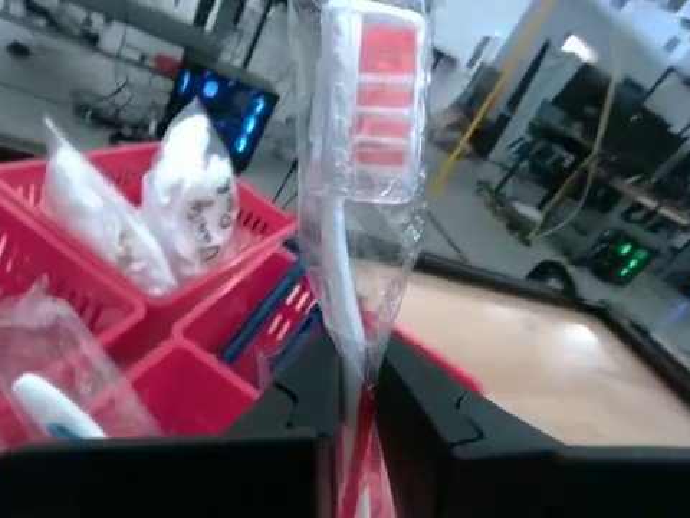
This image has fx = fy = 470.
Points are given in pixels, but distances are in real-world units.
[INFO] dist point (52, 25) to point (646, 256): 4.95 m
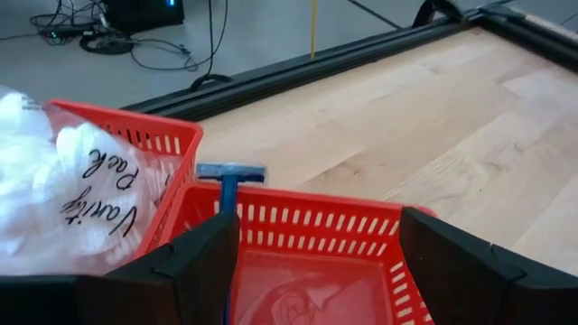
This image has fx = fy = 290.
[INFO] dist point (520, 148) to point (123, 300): 0.38 m
